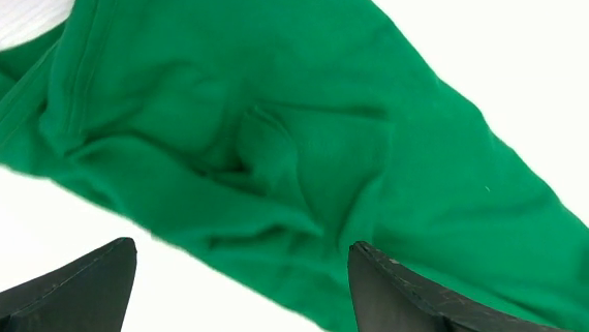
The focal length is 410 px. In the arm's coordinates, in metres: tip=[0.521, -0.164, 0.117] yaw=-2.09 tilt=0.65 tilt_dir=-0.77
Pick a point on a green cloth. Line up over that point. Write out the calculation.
Green cloth: pixel (224, 96)
Spot straight below the gripper: (226, 217)
Offset right in the image ≈ 0.003 m
Offset up in the image ≈ 0.053 m
Image right, in the arm's axes = (cos(yaw), sin(yaw)) = (cos(-2.09), sin(-2.09)) = (-0.496, -0.868)
Image up, in the arm's axes = (-sin(yaw), cos(yaw)) = (0.868, -0.496)
Move = offset right × image right + offset up × image up = 0.003 × (-0.496, -0.868) + 0.053 × (0.868, -0.496) = (0.045, -0.029) m
New position = tip + move = (0.521, -0.164) + (0.045, -0.029) = (0.566, -0.193) m
Distance to move = √(0.045² + (-0.029)²) = 0.054 m
Already lined up (within 0.02 m)? 0.054 ≥ 0.02, so no
